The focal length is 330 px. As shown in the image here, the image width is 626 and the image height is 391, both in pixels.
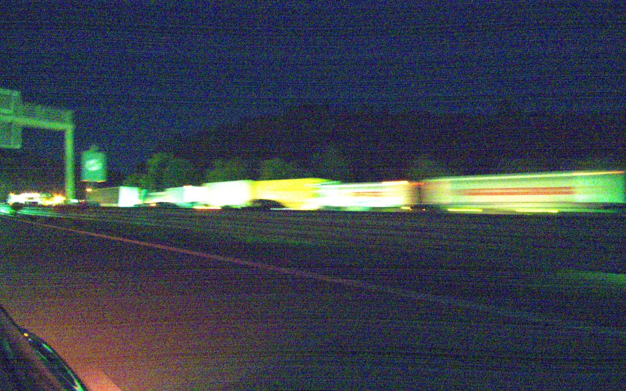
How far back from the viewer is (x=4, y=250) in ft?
33.5

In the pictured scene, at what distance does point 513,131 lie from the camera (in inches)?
2471

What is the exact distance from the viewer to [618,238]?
4530 millimetres

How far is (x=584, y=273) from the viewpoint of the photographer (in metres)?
4.69

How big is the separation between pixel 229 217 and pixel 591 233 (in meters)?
8.73

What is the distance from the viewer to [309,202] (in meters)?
23.6

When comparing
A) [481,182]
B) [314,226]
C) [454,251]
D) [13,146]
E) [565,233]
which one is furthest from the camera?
[13,146]

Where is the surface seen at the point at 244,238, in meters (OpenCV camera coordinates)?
(-2.07, 1.38, 10.56)

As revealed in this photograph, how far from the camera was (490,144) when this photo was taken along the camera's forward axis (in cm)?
5976

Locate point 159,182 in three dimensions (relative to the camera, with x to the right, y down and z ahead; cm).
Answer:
(-3082, -231, 6741)

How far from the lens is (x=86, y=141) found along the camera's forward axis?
71.9 feet

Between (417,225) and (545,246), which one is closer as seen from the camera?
(545,246)

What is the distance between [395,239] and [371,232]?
2.00 ft

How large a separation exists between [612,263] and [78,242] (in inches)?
564

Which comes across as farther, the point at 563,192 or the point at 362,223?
the point at 563,192

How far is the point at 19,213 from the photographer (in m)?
30.5

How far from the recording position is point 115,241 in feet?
38.8

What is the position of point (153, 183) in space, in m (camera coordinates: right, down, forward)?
(-31.83, -2.07, 66.74)

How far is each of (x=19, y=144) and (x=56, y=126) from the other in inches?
106

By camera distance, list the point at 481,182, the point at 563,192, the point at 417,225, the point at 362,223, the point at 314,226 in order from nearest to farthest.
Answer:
the point at 417,225, the point at 362,223, the point at 314,226, the point at 563,192, the point at 481,182

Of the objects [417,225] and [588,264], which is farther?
[417,225]

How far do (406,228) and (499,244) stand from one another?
1.68m

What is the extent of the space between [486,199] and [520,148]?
164 feet
